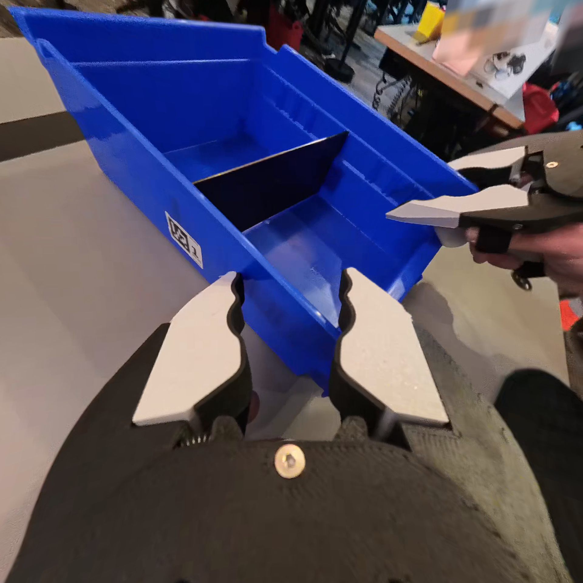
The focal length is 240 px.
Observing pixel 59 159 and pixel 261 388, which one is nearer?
pixel 261 388

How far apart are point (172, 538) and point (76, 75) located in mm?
211

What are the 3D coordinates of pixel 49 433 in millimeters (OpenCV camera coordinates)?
(-134, 78, 135)

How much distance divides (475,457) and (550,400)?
0.988 feet

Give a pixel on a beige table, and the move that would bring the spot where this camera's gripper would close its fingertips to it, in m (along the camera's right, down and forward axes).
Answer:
(79, 315), offset (-0.146, 0.027, 0.025)

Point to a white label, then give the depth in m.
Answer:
[184, 240], 0.174 m

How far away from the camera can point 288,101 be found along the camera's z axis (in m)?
0.274

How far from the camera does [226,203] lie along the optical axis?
0.623ft

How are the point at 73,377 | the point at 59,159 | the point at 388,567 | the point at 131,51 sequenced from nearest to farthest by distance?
1. the point at 388,567
2. the point at 73,377
3. the point at 131,51
4. the point at 59,159

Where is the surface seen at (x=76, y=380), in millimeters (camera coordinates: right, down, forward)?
(-132, 54, 150)

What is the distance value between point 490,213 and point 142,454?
240mm

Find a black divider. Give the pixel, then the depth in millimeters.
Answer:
(268, 186), 214 millimeters

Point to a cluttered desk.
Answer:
(441,69)

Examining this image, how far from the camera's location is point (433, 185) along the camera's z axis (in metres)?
0.229

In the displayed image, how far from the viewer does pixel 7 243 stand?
0.177m

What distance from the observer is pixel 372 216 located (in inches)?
11.01

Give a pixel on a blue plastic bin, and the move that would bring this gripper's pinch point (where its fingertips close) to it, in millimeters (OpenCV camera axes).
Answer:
(176, 104), offset (-113, -173, 97)

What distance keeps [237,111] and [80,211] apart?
0.683 feet

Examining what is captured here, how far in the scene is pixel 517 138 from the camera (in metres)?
0.209

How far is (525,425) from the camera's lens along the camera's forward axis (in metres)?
0.222

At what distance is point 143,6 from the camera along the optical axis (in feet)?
6.670

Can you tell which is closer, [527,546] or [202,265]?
[527,546]
